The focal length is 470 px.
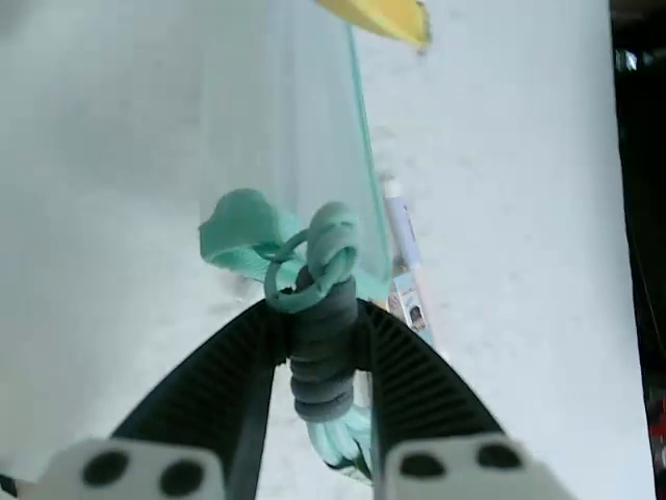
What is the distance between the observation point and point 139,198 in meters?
0.25

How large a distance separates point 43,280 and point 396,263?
206 mm

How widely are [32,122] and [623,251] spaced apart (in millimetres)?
481

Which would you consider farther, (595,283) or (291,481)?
(595,283)

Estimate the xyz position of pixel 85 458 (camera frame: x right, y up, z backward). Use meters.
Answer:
(-0.041, -0.033, -0.075)

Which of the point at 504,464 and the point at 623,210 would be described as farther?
the point at 623,210

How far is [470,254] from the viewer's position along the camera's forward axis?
0.36 metres

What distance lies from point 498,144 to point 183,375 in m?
0.34

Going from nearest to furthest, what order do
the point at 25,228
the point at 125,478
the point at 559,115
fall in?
the point at 125,478 < the point at 25,228 < the point at 559,115

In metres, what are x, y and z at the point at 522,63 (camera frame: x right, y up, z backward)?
(0.152, 0.159, -0.400)

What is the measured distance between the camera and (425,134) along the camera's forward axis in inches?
13.55

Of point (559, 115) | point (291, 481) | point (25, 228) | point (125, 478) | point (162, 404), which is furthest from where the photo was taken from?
point (559, 115)

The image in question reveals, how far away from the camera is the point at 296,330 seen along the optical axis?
0.405 ft

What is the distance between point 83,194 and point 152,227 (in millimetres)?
35

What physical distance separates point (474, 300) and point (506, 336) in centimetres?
4.4

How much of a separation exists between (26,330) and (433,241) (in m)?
0.25

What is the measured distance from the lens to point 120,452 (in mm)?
76

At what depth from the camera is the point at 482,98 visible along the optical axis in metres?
0.38

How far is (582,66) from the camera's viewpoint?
1.442 feet

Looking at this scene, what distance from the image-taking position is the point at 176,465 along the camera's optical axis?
7.4cm

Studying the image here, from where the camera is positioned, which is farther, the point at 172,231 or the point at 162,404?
the point at 172,231

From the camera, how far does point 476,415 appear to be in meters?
0.09

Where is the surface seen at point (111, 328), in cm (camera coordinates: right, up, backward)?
(-11.6, -3.9, -23.7)
